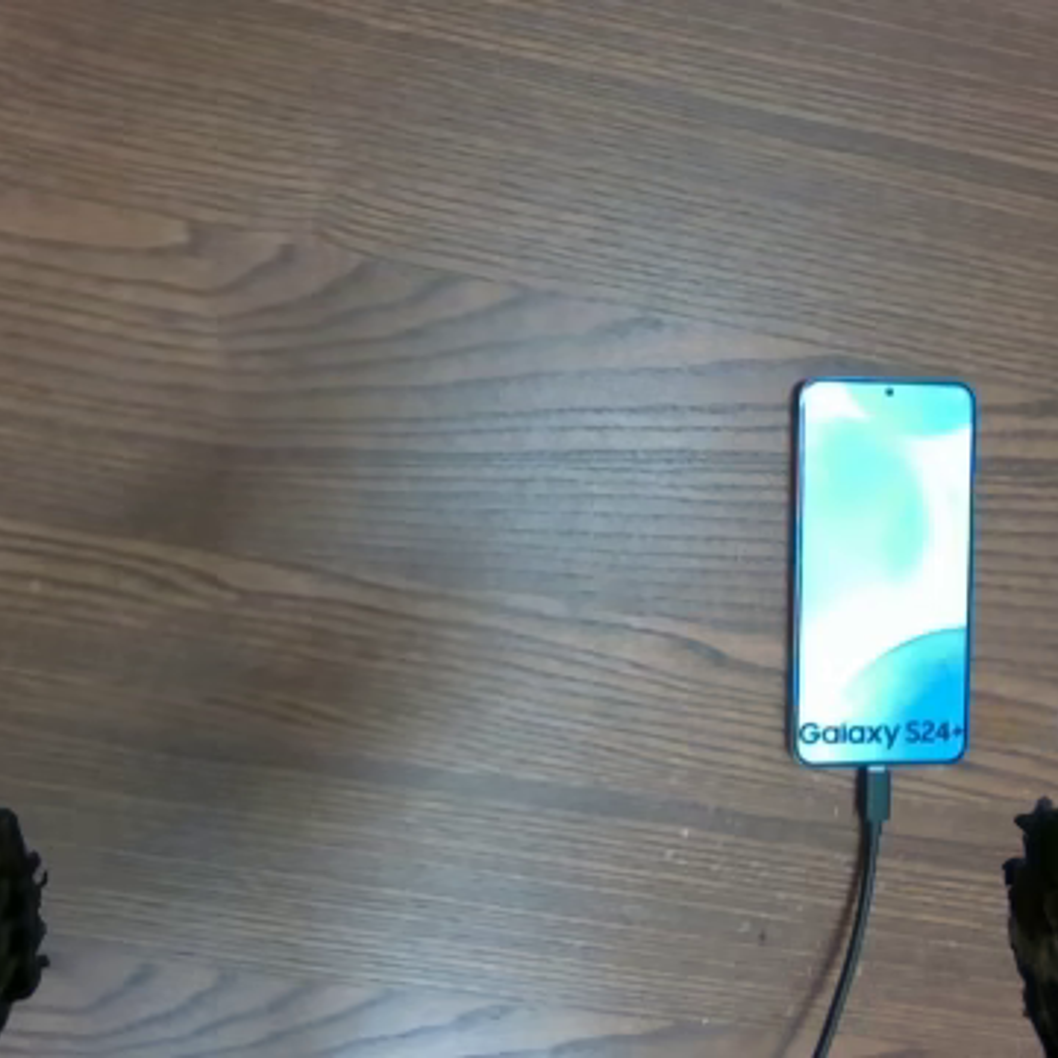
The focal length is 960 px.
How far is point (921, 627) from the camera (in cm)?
39.0
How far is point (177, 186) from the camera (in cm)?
36.2
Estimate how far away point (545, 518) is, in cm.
38.0
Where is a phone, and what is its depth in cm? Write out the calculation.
Pixel: (883, 427)
Edges: (877, 764), (885, 379)
Span in pixels = √((885 - 877)² + (764 - 379)²) = 385 px
Actual span ≈ 15.7 cm
Distance from the camera = focal length · actual span / span in pixels = 960 · 15.7 / 385 = 39.1 cm
